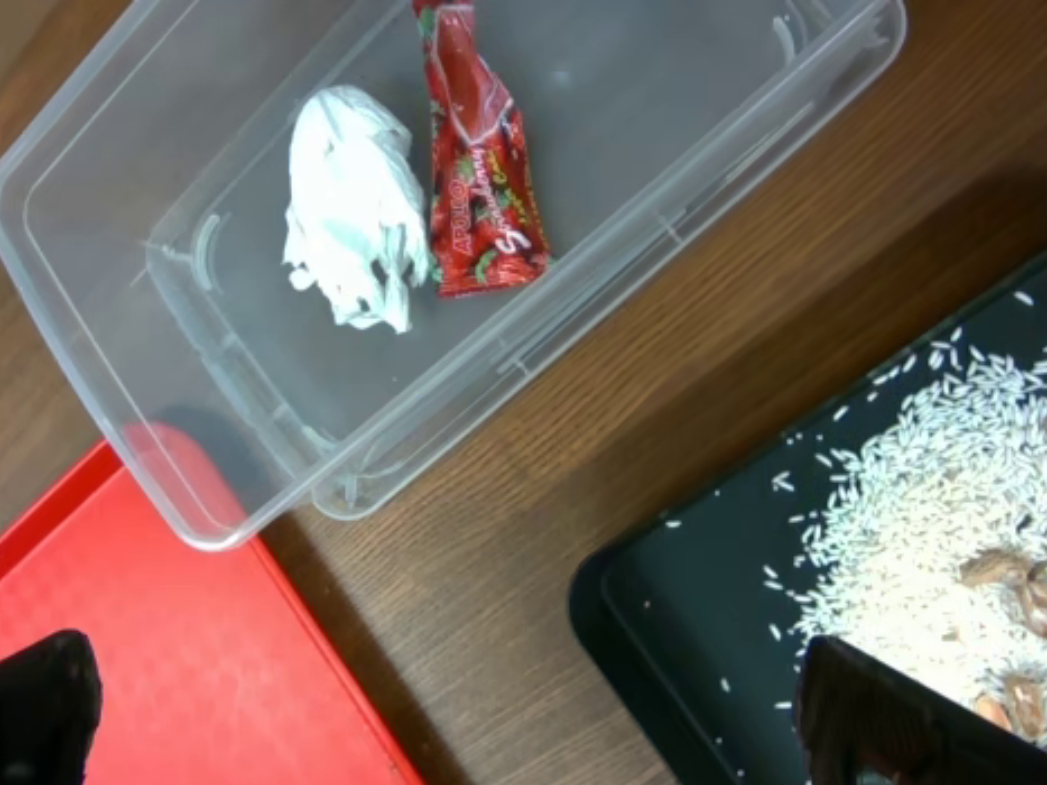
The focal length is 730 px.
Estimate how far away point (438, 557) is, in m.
0.339
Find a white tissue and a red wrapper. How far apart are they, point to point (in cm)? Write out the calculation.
White tissue: pixel (355, 200), depth ≈ 31.9 cm
Red wrapper: pixel (485, 227), depth ≈ 31.1 cm
Difference in the image plane ≈ 5.8 cm
Depth difference = 31.9 - 31.1 = 0.8 cm
Total distance = sqrt(difference in the image plane^2 + depth difference^2) = sqrt(5.8^2 + 0.8^2) = 5.9 cm
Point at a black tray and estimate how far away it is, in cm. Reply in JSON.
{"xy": [673, 613], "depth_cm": 30.6}
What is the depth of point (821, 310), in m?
0.291
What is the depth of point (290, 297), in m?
0.359
